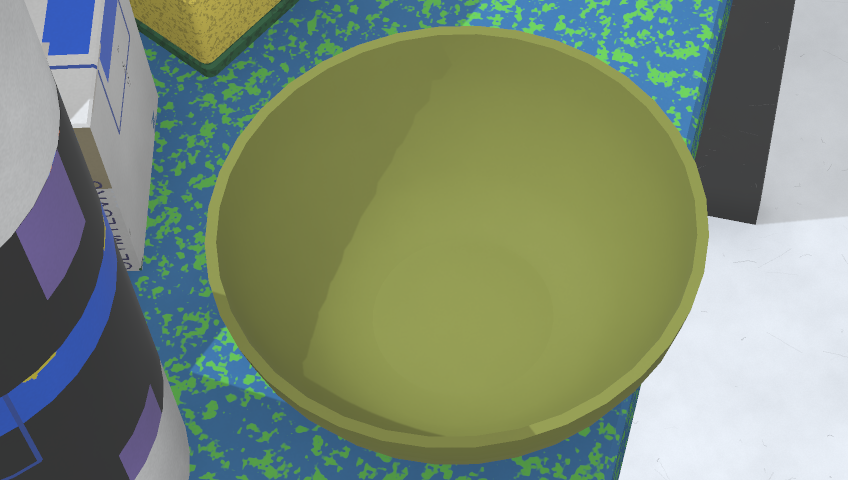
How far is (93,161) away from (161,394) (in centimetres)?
6.8

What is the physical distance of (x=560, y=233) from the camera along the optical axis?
1.696ft

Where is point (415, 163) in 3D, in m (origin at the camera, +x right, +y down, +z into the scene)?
(-0.002, -0.022, 0.523)

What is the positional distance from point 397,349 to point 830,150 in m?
0.864

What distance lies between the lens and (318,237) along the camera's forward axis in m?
0.513

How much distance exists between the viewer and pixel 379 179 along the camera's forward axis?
521 millimetres

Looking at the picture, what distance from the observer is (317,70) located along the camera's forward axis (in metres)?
0.498

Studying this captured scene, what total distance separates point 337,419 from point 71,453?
65mm

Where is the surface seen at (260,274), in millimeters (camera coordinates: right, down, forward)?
(-45, 9, 492)

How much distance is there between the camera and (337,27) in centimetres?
57.4

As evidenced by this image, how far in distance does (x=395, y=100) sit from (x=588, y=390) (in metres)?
0.101

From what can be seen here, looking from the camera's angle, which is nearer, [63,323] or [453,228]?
[63,323]

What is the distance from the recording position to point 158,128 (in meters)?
0.556

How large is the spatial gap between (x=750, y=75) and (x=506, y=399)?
690 mm

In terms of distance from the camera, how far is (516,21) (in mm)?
570

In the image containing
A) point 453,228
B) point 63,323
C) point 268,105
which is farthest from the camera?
point 453,228

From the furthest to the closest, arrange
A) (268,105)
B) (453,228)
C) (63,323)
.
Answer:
(453,228) → (268,105) → (63,323)

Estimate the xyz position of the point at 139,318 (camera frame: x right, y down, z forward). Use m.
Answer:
(-0.069, 0.019, 0.435)

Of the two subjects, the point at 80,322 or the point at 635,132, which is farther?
the point at 635,132

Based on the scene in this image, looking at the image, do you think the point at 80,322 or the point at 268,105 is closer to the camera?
the point at 80,322

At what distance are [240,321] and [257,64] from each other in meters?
0.127

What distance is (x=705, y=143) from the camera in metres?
1.213

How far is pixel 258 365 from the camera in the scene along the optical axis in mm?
448
